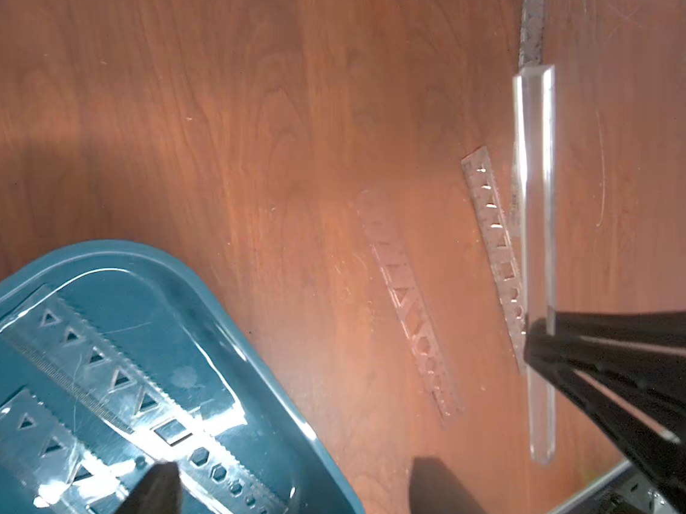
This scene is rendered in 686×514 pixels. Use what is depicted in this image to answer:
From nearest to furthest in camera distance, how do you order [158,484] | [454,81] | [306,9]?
[158,484] → [306,9] → [454,81]

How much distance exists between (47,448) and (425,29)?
35.8cm

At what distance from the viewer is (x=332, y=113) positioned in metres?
0.28

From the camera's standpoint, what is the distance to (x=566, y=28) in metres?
0.40

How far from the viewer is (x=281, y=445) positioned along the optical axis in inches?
11.00

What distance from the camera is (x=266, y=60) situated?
0.25 m

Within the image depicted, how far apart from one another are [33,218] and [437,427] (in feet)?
1.08

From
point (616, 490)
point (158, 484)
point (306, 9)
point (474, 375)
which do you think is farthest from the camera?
point (616, 490)

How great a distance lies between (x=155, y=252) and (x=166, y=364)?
91 millimetres

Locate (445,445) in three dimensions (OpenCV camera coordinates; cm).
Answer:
(8.6, 15.2, 37.0)

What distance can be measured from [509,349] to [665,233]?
0.29 metres

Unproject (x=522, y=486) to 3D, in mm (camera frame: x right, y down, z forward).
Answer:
(174, 212, 432)

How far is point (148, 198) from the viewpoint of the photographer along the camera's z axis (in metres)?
0.22

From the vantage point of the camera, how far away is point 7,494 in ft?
0.65

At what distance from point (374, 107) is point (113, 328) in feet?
0.73

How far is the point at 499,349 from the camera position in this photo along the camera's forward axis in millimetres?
394

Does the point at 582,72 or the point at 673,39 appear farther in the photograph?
the point at 673,39

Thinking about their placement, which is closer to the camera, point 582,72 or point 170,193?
point 170,193

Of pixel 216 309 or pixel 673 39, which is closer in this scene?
pixel 216 309

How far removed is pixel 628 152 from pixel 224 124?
448 mm

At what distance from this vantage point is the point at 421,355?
0.34 meters

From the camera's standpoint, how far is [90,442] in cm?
21.6

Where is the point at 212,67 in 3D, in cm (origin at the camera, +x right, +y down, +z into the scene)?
(-8.0, -10.7, 23.4)
